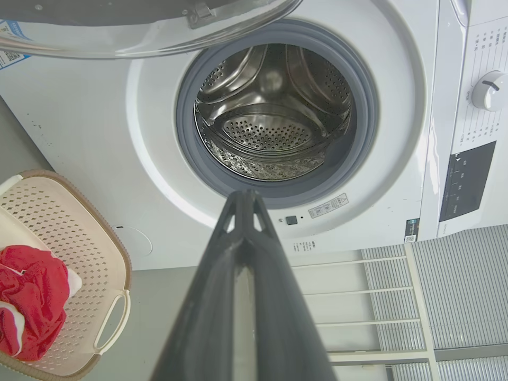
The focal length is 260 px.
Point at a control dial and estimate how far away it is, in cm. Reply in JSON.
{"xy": [491, 90], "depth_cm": 37.6}
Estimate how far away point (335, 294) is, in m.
1.901
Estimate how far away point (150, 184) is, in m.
0.539
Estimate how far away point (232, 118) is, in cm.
86.7
